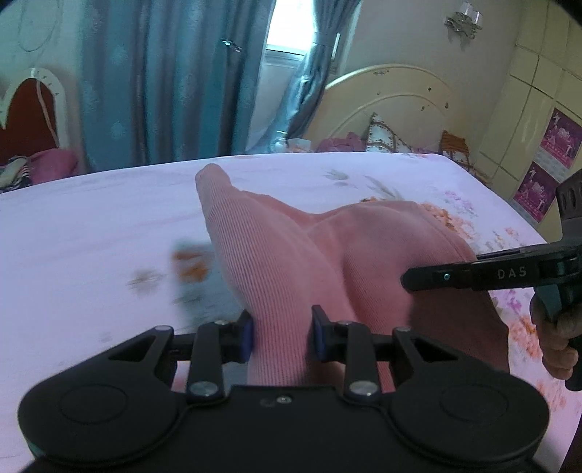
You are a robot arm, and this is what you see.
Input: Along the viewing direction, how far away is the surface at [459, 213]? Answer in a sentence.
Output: Measured from the camera, the surface at [459, 213] is 21.8 inches away.
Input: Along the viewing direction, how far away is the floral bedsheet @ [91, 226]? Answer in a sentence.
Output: Measured from the camera, the floral bedsheet @ [91, 226] is 12.2 inches away.
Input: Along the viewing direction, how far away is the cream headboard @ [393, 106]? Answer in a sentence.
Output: Measured from the camera, the cream headboard @ [393, 106] is 58.8 inches away.
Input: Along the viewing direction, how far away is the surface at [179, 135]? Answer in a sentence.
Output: Measured from the camera, the surface at [179, 135] is 46.4 inches away.
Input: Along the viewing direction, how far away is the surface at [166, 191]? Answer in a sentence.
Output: Measured from the camera, the surface at [166, 191] is 15.6 inches away.
